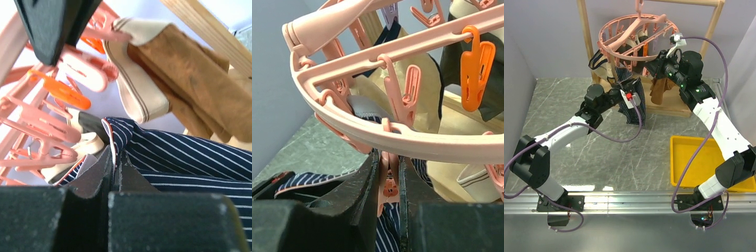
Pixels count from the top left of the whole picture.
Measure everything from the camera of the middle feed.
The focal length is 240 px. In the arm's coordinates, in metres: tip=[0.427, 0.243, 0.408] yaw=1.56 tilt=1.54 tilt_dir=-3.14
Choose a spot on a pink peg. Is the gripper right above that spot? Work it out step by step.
Pink peg: at (392, 174)
Where the gripper would land: (389, 159)
Gap right in the picture ≈ 0.003 m
Gap up in the picture ≈ -0.011 m
Picture right, in the arm's axes = (cos(yaw), sin(yaw)) = (cos(1.56), sin(1.56)) = (0.011, 1.000)
Picture up, in the arm's axes = (-sin(yaw), cos(yaw)) = (-1.000, 0.011)
Move = gap right × picture right + gap up × picture up = 0.003 × (0.011, 1.000) + (-0.011) × (-1.000, 0.011) = (0.011, 0.003) m
Goal = tip + move = (0.427, 0.243) + (0.011, 0.003) = (0.438, 0.246) m
Length of the move = √(0.011² + 0.003²) = 0.011 m
Lined up (within 0.02 m)? 0.011 < 0.02, so yes
